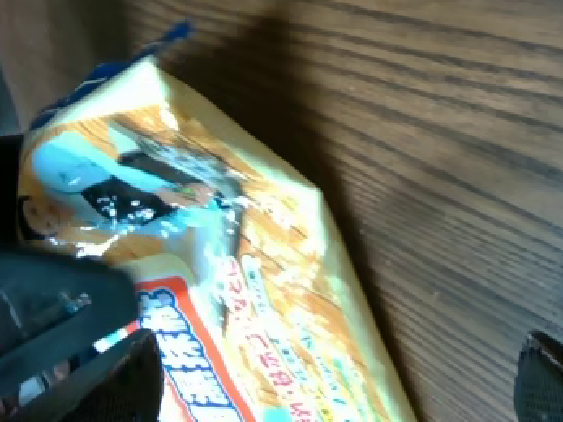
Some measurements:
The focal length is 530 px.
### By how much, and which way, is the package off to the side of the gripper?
1.9 inches left.

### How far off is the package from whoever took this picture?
5.7 inches.

